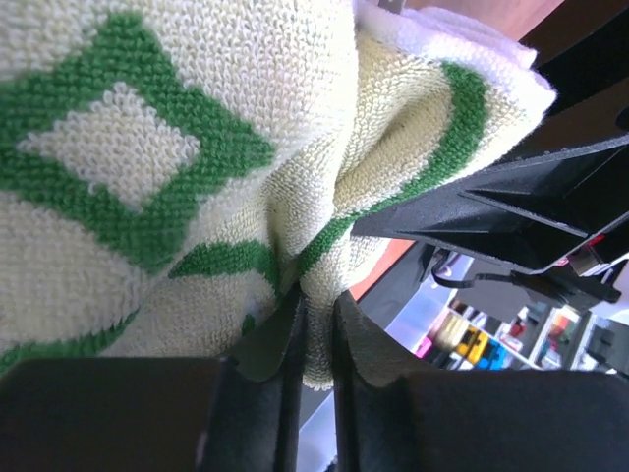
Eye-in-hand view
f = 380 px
Pick the farther one: the spot at pixel (x=339, y=190) or the cloth seen at (x=177, y=147).
The spot at pixel (x=339, y=190)
Range to the spot at pixel (x=70, y=80)?
6.1 cm
Do you think the spot at pixel (x=538, y=292) or the spot at pixel (x=0, y=264) is closer to the camera?
The spot at pixel (x=0, y=264)
Compute the depth of the spot at pixel (x=324, y=122) in camera coordinates.
8.4 cm
